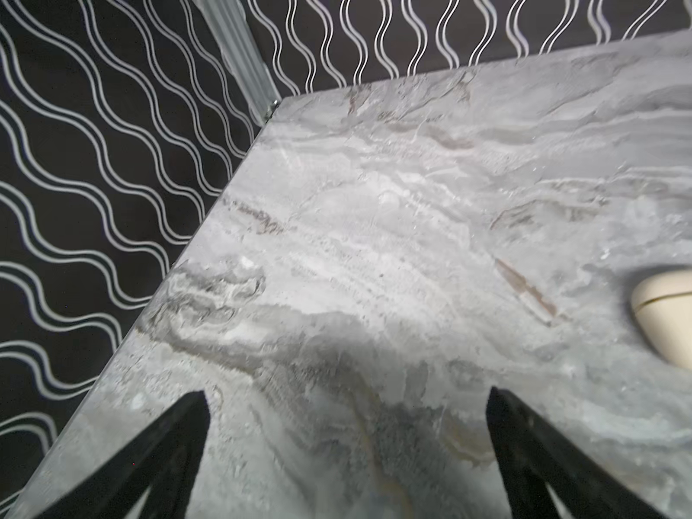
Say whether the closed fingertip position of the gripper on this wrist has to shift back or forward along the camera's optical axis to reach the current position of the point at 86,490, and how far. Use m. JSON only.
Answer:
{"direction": "back", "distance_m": 0.031}

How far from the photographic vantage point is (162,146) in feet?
1.10

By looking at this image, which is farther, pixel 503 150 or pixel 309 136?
pixel 309 136

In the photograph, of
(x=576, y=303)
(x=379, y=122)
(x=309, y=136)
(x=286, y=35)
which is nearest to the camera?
(x=576, y=303)

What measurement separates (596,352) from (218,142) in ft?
1.50

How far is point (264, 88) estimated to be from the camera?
46.0cm

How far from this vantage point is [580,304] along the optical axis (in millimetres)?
164

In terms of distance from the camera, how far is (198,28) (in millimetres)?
373

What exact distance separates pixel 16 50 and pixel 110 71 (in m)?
0.07

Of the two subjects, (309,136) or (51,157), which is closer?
(51,157)

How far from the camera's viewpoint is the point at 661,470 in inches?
4.80

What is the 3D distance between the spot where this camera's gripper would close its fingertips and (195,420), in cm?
4.9

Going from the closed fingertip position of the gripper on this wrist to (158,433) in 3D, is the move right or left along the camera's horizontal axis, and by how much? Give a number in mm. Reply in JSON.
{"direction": "left", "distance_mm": 50}

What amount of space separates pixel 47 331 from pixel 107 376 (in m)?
0.08

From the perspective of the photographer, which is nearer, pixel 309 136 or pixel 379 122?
pixel 379 122

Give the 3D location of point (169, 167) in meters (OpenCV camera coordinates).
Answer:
(-0.211, -0.104, 0.345)

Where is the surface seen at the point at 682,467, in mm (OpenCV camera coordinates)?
(136, 78, 121)

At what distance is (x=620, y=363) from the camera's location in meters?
0.14

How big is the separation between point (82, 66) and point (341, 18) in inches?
11.71

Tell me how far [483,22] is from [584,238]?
306 mm

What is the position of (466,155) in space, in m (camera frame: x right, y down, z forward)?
(0.110, -0.089, 0.257)

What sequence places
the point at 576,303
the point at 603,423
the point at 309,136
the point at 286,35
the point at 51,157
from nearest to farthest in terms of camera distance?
the point at 603,423 < the point at 576,303 < the point at 51,157 < the point at 309,136 < the point at 286,35

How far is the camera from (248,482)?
0.530 ft

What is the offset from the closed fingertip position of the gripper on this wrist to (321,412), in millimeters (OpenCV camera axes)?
(-14, 36, 74)

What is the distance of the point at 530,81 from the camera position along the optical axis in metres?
0.29

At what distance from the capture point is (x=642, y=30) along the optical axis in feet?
1.02

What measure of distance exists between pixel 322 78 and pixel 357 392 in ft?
1.43
